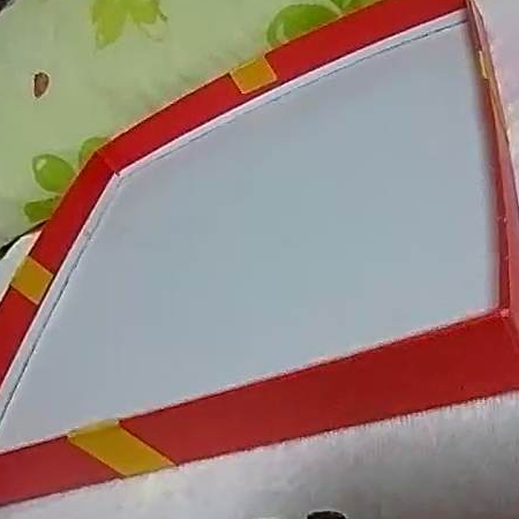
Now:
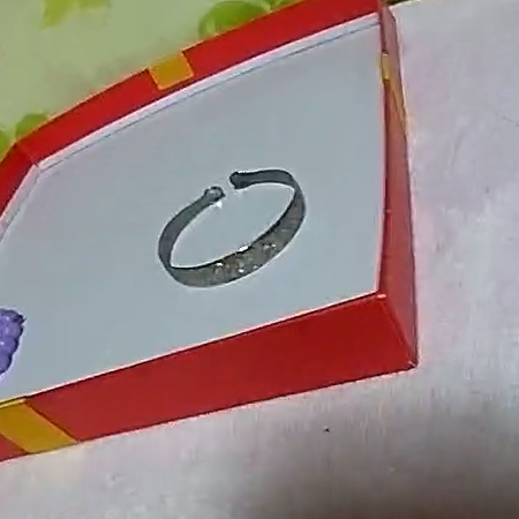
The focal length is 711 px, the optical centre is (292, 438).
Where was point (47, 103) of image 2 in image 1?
[109, 125]
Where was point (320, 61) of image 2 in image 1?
[408, 54]
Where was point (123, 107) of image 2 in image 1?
[203, 114]
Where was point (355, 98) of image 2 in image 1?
[458, 83]
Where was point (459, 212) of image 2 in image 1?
out of view
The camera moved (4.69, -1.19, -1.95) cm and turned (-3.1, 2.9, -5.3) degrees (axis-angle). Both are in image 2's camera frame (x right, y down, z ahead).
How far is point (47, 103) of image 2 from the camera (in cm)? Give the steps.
Match in image 1: (109, 125)
Lens distortion: too large to triangulate
Depth by eye ≈ 43.8 cm
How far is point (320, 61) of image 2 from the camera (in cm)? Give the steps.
Match in image 1: (408, 54)
Lens distortion: too large to triangulate
Depth by eye ≈ 34.5 cm
